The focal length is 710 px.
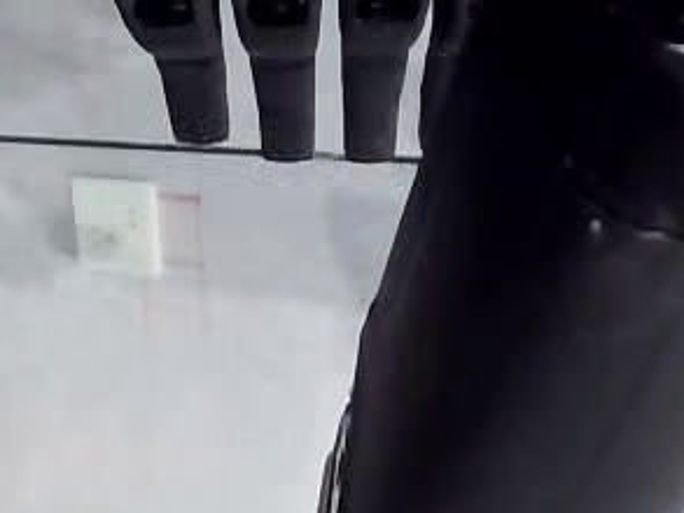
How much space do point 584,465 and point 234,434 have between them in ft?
2.099

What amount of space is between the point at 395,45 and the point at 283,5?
0.022 meters

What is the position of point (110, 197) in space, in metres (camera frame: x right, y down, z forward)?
(-0.213, -0.056, 0.668)

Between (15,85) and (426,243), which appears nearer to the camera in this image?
(426,243)

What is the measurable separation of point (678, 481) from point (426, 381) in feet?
0.086

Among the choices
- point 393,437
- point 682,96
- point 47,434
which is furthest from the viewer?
point 47,434

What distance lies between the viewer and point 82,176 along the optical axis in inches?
26.61

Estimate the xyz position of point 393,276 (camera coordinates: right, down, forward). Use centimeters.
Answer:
(0.5, 0.2, 7.3)

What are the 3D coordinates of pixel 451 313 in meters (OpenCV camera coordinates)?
(0.010, 0.005, 0.065)

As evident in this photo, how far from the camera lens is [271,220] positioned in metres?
0.605

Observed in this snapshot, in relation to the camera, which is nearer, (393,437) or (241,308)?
(393,437)

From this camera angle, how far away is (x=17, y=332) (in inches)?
29.93

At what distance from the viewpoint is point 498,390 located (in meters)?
0.064

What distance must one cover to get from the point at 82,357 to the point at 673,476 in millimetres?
728

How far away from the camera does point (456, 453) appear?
0.226 feet

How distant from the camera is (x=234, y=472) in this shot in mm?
688

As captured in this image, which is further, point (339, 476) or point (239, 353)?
point (239, 353)

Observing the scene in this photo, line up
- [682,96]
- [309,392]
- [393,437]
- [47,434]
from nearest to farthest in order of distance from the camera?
[682,96]
[393,437]
[309,392]
[47,434]

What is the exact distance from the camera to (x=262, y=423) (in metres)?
0.660

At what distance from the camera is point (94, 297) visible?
2.316 feet

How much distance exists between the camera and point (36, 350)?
75.5 cm

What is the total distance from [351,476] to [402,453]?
11 millimetres
